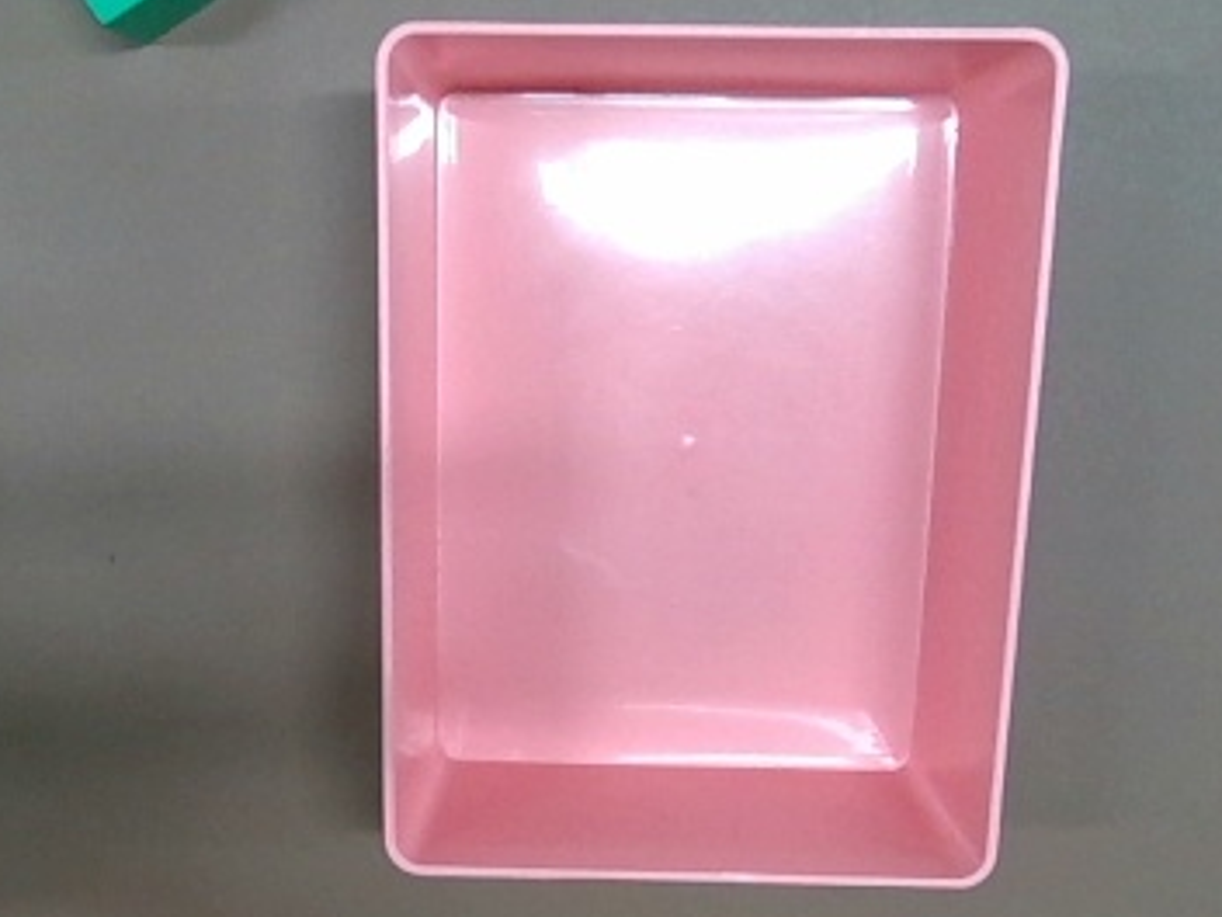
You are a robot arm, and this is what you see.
The shallow pink plastic bin near (720, 276) has a width of 9.6 inches.
The shallow pink plastic bin near (720, 276) lies at roughly 22.8 inches from the camera.
